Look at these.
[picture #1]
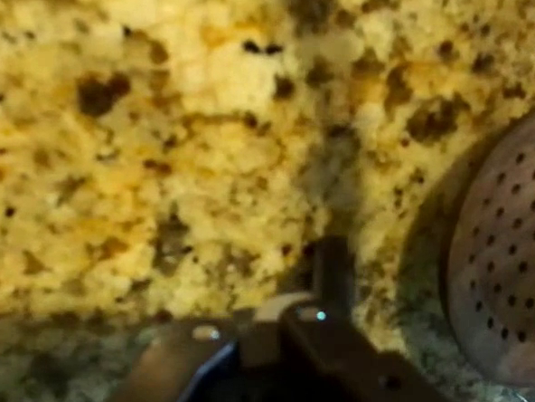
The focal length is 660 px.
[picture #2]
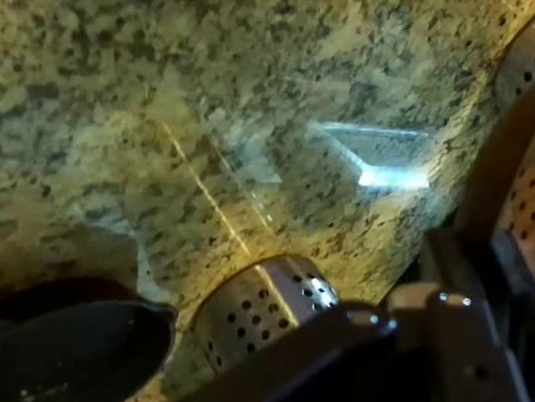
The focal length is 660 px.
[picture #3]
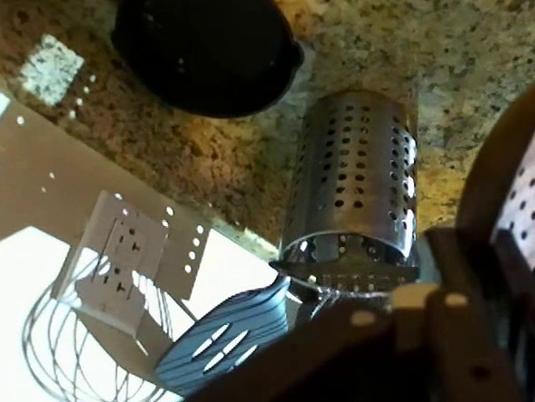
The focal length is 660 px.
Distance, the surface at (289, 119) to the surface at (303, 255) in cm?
18 cm
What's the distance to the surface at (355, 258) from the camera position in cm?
52 cm
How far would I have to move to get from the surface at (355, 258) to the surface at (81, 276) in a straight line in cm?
22 cm
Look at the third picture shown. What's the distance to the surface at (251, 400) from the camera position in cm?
10 cm
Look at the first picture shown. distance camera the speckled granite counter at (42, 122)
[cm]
14 cm
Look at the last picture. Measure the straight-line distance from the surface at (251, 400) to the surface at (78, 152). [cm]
53 cm
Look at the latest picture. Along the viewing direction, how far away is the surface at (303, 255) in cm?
54 cm
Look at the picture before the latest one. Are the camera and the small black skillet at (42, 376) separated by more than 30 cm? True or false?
True
